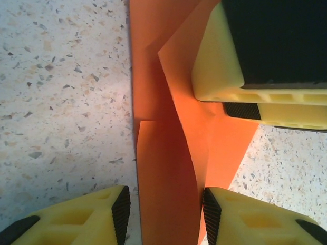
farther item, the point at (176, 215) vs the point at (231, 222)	point at (176, 215)
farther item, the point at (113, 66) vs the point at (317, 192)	point at (317, 192)
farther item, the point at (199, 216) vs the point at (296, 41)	point at (199, 216)
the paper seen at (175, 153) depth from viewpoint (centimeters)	11
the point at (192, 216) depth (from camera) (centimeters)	11
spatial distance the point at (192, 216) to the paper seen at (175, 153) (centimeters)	3
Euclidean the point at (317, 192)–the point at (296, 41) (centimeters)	15
